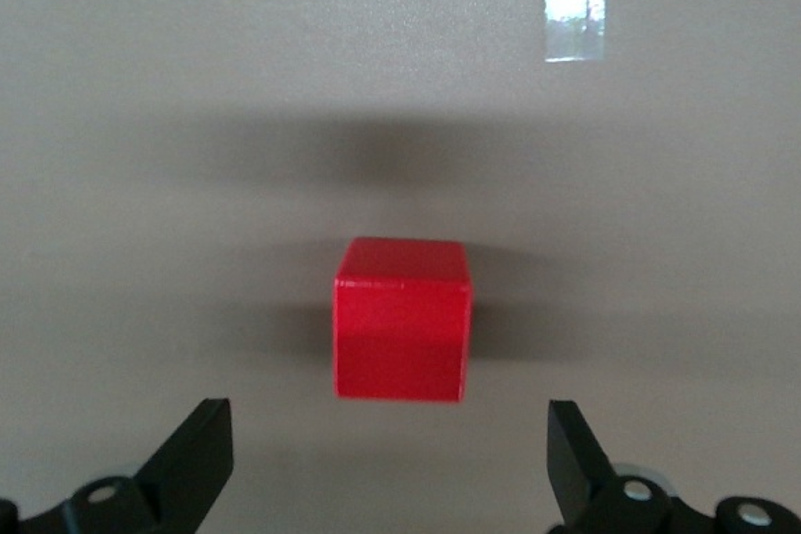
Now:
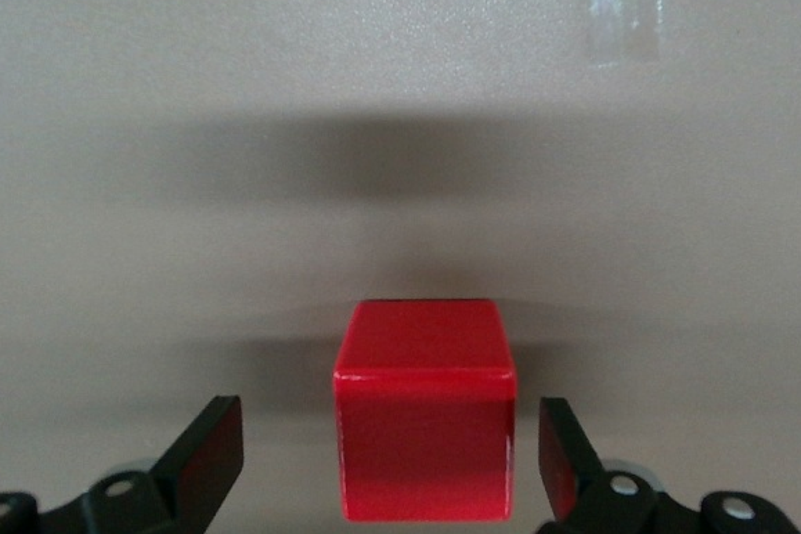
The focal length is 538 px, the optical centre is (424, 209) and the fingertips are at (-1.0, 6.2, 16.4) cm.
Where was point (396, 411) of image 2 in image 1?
[379, 310]
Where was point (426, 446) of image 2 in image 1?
[402, 339]
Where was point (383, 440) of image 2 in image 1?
[369, 333]
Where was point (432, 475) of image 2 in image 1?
[405, 362]
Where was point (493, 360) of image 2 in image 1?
[456, 278]
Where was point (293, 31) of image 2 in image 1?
[313, 18]
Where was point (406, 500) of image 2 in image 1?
[384, 381]
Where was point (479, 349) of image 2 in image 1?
[446, 271]
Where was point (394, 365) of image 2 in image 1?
[380, 277]
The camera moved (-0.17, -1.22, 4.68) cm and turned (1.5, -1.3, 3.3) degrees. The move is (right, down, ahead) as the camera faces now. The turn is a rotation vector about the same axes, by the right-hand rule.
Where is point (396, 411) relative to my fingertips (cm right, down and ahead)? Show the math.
Same point in image 1: (379, 310)
Lens distortion: small
With the camera's turn undone = (379, 310) rotated by (-1.5, 1.3, -3.3) degrees = (397, 327)
Disparity in y = 327 − 411 = -84 px
Pixels from centre = 327 − 209 = 118 px
Depth = (focal length × move down − pixels from centre × move ahead) ÷ disparity = (538 × (-1.22) − 118 × 4.68) ÷ (-84) = (-656.36 − 552.24) ÷ (-84) = -1208.6 ÷ (-84) = 14.4 cm
Right of the camera = (x − centre x) × depth ÷ focal length = (396 − 424) × 14.4 ÷ 538 = -0.7 cm
Down from the camera = (y − centre y) × depth ÷ focal length = (411 − 209) × 14.4 ÷ 538 = 5.4 cm
From the fingertips = (right, down, depth) − fingertips = (-0.7, 5.4, 14.4) − (-1.0, 6.2, 16.4) = (0.3, -0.8, -2.0) cm
Would closing now pinch that exact spot? yes
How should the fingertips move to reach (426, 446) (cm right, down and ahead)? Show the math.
Same point in image 1: (402, 339)
Lens distortion: small
With the camera's turn undone = (402, 339) rotated by (-1.5, 1.3, -3.3) degrees = (422, 355)
Disparity in y = 355 − 446 = -91 px
Pixels from centre = 355 − 209 = 146 px
Depth = (focal length × move down − pixels from centre × move ahead) ÷ disparity = (538 × (-1.22) − 146 × 4.68) ÷ (-91) = (-656.36 − 683.28) ÷ (-91) = -1339.64 ÷ (-91) = 14.7 cm
Right of the camera = (x − centre x) × depth ÷ focal length = (426 − 424) × 14.7 ÷ 538 = 0.1 cm
Down from the camera = (y − centre y) × depth ÷ focal length = (446 − 209) × 14.7 ÷ 538 = 6.5 cm
From the fingertips = (right, down, depth) − fingertips = (0.1, 6.5, 14.7) − (-1.0, 6.2, 16.4) = (1.1, 0.3, -1.7) cm
Would closing now pinch that exact spot? yes
